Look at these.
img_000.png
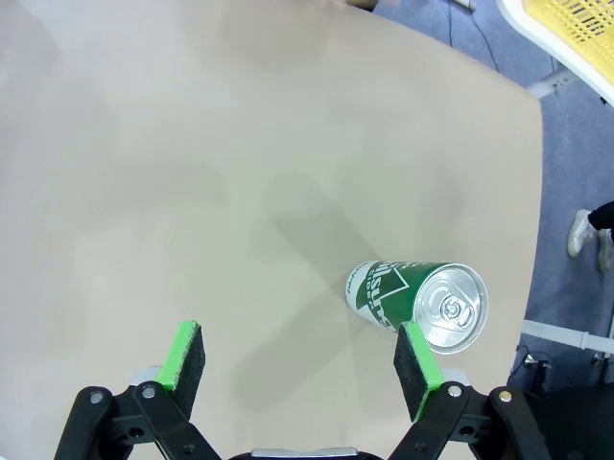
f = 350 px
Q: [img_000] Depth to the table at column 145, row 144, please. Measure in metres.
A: about 0.285 m
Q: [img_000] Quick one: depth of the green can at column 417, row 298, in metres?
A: about 0.188 m
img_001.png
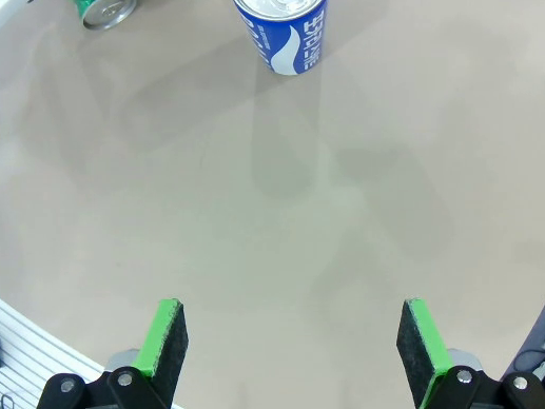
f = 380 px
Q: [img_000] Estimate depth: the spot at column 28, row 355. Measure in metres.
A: about 0.252 m
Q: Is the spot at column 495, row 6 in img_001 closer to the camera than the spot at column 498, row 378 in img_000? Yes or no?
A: yes
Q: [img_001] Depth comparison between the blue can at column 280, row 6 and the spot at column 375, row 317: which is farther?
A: the spot at column 375, row 317
